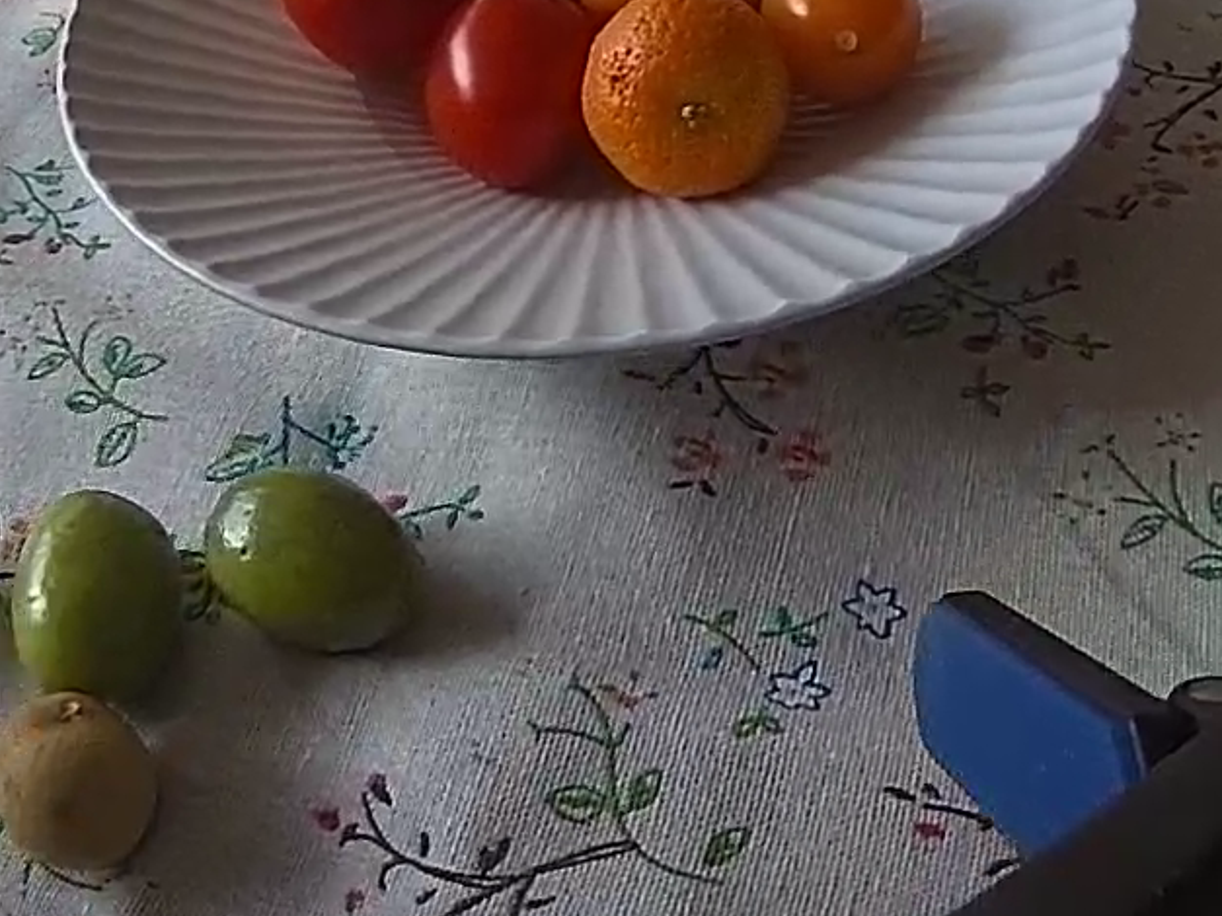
Prompt: To get the orange tomato at <837, 4> sliding away from the green fruit at <306, 560>, which side of it do I hit, right or left, camera view?
Response: left

Prompt: Making a two-panel strip of the green fruit at <306, 560> and the orange tomato at <837, 4> arranged as they are in the photo, which panel goes on the right, the orange tomato at <837, 4> or the green fruit at <306, 560>?
Response: the orange tomato

